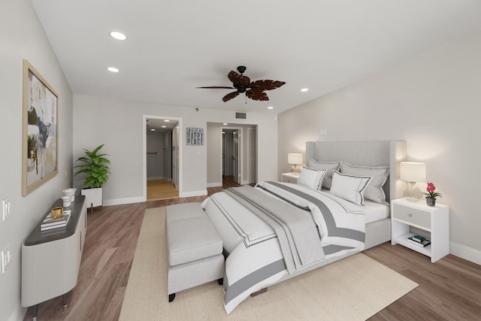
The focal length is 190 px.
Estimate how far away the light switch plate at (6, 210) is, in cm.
119.4
